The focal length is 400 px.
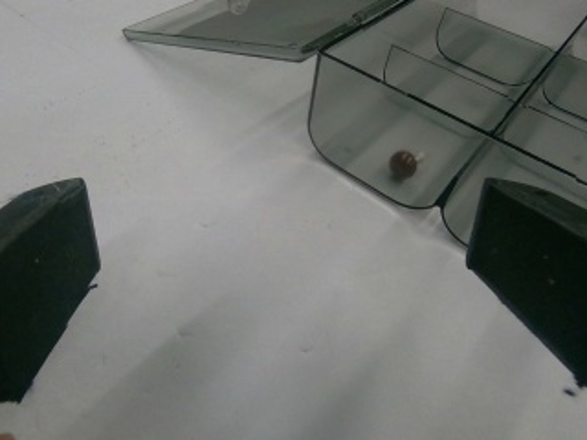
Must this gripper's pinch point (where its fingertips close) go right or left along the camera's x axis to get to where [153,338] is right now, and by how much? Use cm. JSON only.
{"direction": "left", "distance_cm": 3.7}

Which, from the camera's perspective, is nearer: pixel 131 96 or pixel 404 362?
pixel 404 362

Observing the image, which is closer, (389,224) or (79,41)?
(389,224)

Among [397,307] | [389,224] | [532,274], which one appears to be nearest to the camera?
[532,274]

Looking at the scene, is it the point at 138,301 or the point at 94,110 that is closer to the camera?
the point at 138,301

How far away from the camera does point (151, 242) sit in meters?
0.133

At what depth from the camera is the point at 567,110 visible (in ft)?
0.721

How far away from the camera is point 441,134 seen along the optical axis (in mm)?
156

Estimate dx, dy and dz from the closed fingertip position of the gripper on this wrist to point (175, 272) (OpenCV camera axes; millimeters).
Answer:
(-35, 22, 20)

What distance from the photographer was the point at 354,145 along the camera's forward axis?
0.531 feet

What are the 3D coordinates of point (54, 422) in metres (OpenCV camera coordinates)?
(-0.061, 0.052, 0.096)

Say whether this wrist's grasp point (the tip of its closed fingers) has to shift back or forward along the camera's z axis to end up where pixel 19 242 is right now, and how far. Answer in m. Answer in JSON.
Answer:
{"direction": "back", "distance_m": 0.049}

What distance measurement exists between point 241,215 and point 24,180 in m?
0.082

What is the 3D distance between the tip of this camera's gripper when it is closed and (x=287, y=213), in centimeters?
4.2

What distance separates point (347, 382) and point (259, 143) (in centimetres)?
10.2

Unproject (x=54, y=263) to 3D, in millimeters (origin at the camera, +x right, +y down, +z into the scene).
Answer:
(-43, 8, 68)

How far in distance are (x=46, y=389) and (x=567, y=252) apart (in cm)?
12.1

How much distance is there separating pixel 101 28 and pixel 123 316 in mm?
176

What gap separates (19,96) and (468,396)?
21.0cm

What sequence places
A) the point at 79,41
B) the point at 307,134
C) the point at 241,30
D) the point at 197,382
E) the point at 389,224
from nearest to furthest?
the point at 197,382 < the point at 389,224 < the point at 307,134 < the point at 79,41 < the point at 241,30

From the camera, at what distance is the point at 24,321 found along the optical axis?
0.060m

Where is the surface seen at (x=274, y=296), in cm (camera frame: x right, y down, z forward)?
(-0.6, 2.4, 12.8)

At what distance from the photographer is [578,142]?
0.203 m

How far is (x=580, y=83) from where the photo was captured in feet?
0.788

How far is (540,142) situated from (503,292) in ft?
0.494

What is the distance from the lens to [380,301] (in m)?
0.132

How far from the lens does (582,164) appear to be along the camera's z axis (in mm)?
192
